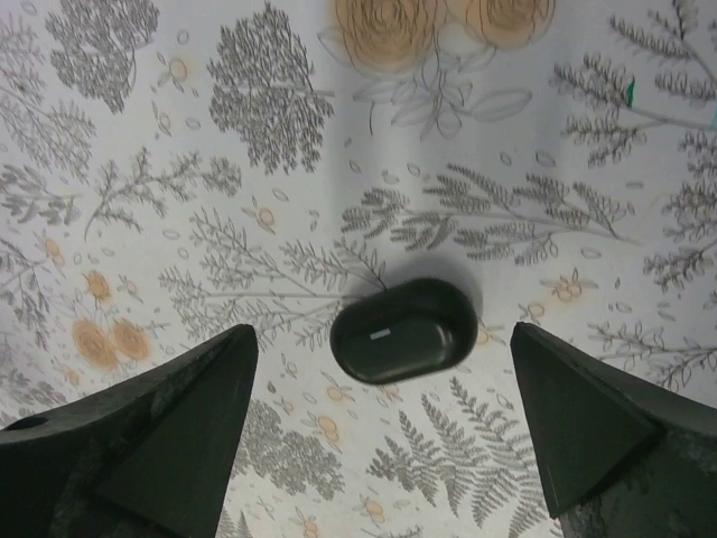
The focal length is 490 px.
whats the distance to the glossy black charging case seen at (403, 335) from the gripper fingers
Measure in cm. approx. 4.0 centimeters
